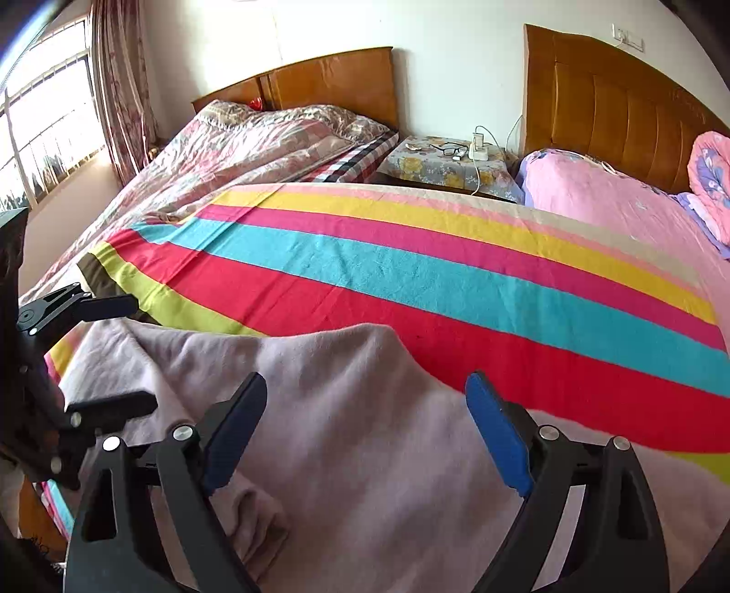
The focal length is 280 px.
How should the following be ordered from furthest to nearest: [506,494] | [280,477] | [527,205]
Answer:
[527,205] > [280,477] > [506,494]

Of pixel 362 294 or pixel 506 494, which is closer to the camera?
pixel 506 494

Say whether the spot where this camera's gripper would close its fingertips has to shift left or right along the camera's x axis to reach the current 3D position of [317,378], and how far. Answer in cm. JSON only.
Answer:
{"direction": "left", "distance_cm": 3.1}

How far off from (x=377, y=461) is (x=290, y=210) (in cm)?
31.1

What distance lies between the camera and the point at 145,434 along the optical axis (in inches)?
5.13

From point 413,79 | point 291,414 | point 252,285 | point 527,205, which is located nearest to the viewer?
point 291,414

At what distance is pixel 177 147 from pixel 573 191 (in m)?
1.890

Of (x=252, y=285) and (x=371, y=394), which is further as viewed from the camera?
(x=252, y=285)

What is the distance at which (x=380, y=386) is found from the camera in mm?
154

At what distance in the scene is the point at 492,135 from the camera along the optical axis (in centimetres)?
107.2

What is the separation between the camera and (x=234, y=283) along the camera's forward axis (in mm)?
259

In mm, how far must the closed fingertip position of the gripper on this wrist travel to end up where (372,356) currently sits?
32

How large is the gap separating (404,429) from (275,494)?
8.2cm

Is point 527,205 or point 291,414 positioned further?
point 527,205

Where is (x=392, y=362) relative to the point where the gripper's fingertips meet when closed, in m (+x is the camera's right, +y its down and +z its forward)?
(0.014, -0.001, 0.032)

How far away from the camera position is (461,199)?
31.6cm

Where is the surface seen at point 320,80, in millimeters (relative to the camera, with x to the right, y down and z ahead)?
(-240, -1149, 1105)

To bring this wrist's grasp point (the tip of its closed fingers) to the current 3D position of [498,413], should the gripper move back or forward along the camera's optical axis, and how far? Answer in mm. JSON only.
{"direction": "back", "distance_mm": 47}

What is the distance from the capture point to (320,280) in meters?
0.246

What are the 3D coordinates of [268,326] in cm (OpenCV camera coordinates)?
(-8.0, 2.0, 21.7)

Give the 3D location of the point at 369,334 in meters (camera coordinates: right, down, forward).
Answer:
(0.001, 0.019, 0.168)

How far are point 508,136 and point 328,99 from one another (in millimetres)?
923

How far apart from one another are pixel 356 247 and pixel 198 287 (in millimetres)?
175

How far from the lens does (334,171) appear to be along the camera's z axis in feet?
2.975

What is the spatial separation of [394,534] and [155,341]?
0.232 meters

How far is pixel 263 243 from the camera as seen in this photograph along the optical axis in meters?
0.300

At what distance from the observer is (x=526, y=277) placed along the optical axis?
0.725 feet
